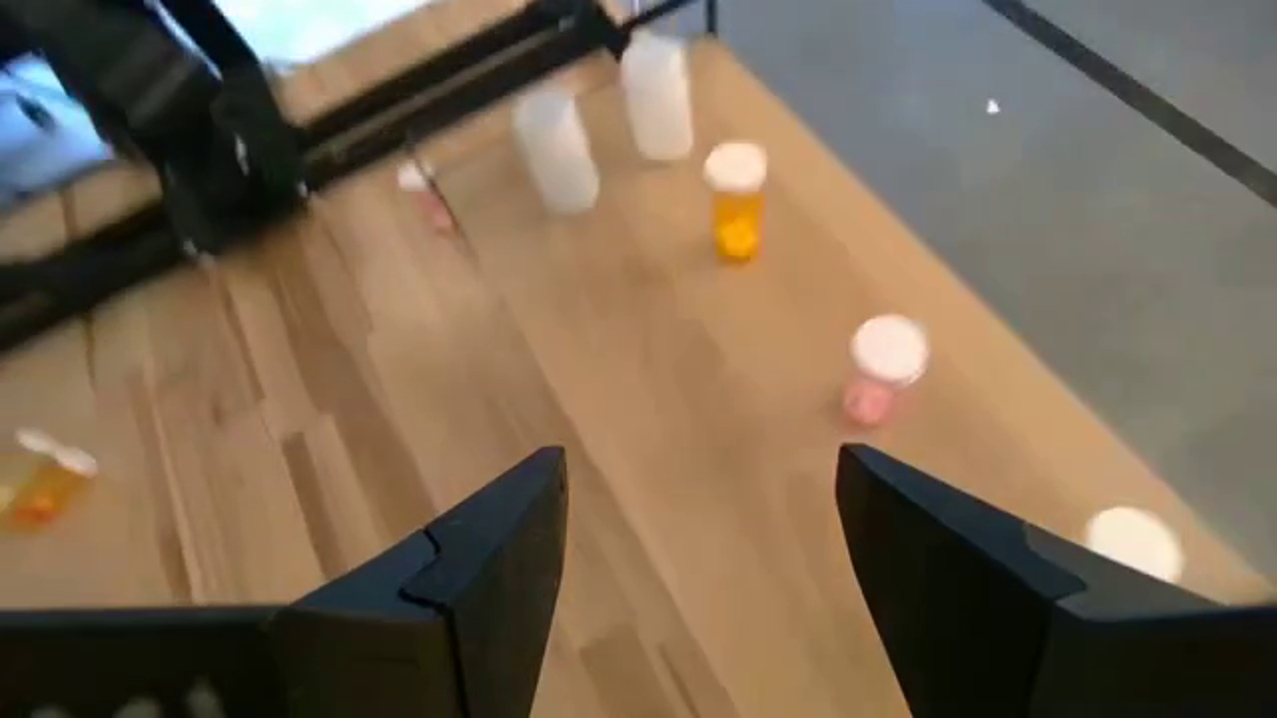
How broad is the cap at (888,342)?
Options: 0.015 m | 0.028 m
0.028 m
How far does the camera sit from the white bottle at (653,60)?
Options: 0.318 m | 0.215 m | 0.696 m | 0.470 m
0.318 m
